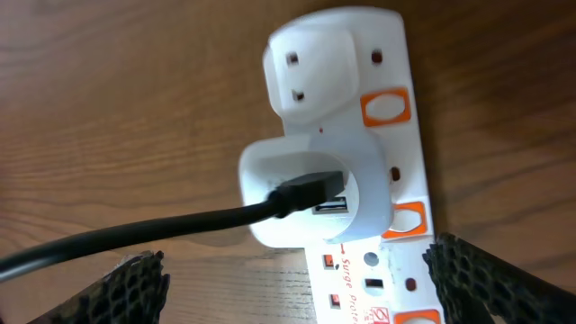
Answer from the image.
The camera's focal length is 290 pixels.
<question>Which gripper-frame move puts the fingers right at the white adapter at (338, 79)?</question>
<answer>right 2.5 cm, up 4.9 cm, forward 6.8 cm</answer>
